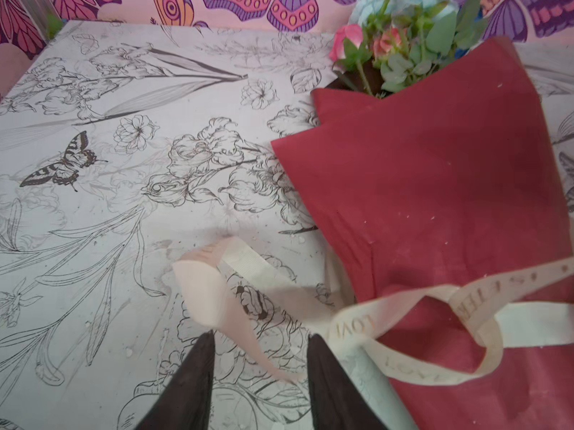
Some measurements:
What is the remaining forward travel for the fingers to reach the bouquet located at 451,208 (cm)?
13.2 centimetres
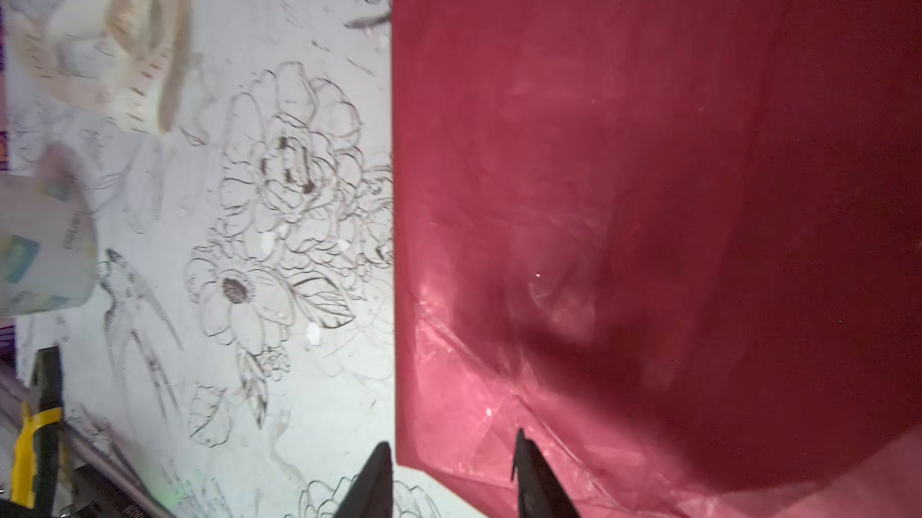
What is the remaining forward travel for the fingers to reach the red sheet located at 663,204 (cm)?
5.3 centimetres
